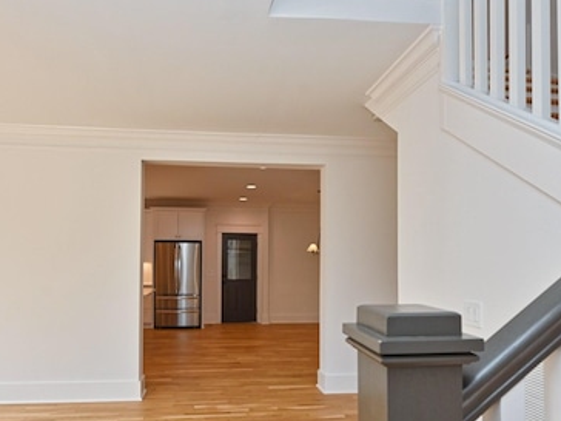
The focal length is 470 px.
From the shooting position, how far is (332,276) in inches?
177

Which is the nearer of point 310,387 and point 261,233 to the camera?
point 310,387

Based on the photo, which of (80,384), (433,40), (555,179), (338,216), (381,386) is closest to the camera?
(381,386)

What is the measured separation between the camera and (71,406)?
3.69 m

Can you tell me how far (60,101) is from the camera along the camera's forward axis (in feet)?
11.2

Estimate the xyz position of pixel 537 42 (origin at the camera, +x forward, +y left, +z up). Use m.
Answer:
(2.00, -1.00, 0.65)

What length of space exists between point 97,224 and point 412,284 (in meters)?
2.72

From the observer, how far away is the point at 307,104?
11.8 feet

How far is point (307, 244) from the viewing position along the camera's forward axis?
977cm

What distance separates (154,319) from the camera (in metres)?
8.33

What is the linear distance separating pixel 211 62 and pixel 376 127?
72.7 inches

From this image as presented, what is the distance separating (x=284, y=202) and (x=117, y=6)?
7.32 m

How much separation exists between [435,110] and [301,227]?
285 inches

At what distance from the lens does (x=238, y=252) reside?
9.45 m

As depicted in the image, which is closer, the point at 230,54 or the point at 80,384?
the point at 230,54

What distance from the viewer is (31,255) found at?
3909 millimetres

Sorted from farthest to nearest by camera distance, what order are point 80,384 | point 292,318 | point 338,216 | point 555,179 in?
point 292,318 → point 338,216 → point 80,384 → point 555,179

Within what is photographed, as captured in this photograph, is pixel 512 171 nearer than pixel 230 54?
Yes

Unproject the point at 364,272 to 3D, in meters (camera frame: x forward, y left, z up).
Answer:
(4.58, -0.80, -0.61)

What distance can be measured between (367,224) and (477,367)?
3.99 m

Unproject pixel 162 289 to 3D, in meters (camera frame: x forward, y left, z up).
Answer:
(8.47, 2.20, -1.47)

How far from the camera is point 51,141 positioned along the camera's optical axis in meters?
4.02

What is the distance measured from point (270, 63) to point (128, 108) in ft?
4.33
